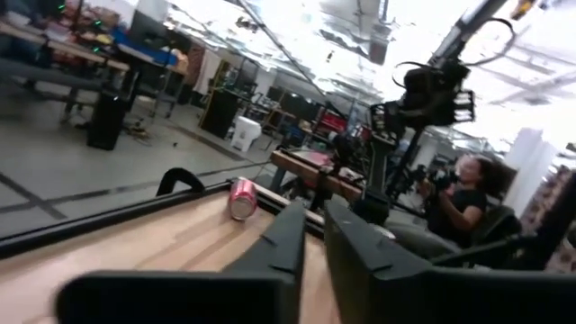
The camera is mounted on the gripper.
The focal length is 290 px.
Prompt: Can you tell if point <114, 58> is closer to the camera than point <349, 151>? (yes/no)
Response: no

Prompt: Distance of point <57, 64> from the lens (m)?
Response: 3.12 m

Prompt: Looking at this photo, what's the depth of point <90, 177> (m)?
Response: 2.37 m

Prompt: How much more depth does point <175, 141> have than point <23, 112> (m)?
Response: 1.32 m

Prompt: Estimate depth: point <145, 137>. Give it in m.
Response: 3.95 m

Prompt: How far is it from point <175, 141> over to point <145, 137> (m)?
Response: 0.48 m

